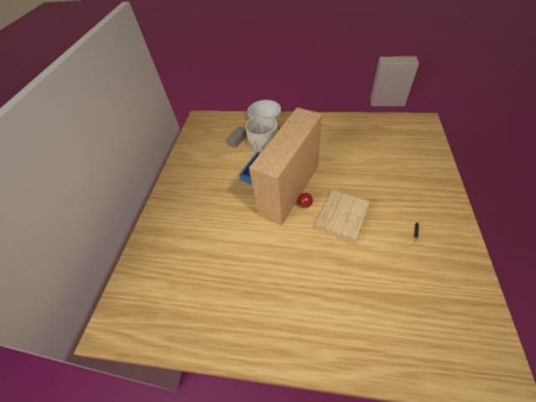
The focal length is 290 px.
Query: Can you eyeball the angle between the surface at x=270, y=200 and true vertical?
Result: about 0°
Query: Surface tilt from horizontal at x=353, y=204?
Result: about 0°
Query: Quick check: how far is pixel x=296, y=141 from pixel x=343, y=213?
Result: about 207 millimeters
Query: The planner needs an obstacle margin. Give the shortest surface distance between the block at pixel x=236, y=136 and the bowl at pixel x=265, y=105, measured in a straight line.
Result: about 34 millimeters
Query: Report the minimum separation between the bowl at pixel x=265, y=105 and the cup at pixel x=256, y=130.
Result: about 14 millimeters
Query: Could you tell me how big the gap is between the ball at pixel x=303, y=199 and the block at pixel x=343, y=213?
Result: about 31 millimeters
